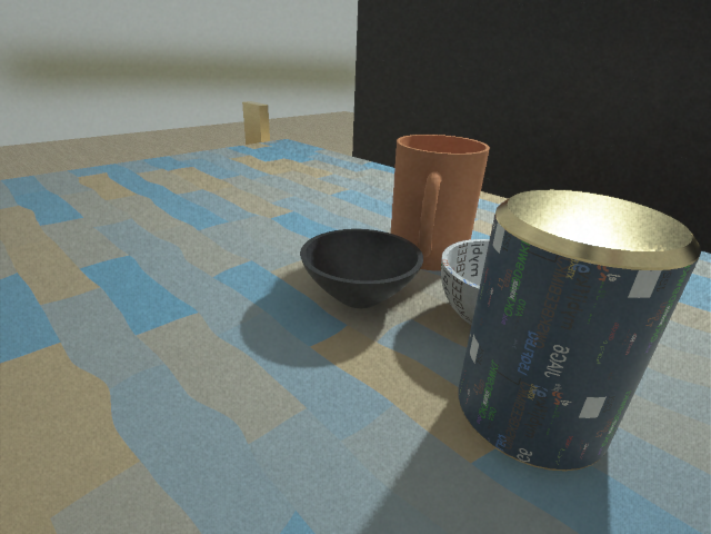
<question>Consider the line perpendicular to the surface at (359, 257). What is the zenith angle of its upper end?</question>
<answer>Approx. 51°</answer>
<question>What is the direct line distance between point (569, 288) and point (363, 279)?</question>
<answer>Approx. 19.1 centimetres</answer>
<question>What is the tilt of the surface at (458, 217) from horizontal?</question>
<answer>Approx. 89°</answer>
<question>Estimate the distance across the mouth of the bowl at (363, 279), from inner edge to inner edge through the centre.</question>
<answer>Approx. 7.9 centimetres</answer>
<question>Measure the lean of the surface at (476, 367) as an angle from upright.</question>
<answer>Approx. 0°</answer>
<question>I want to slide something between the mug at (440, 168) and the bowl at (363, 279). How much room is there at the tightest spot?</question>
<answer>Approx. 0.4 centimetres</answer>
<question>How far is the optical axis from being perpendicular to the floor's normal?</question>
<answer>Approx. 28°</answer>
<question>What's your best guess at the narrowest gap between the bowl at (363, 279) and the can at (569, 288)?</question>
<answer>Approx. 5.9 centimetres</answer>
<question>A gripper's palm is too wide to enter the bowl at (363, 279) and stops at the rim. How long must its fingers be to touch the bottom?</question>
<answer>Approx. 3.4 centimetres</answer>
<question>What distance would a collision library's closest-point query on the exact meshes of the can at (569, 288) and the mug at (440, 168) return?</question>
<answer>Approx. 9.1 centimetres</answer>
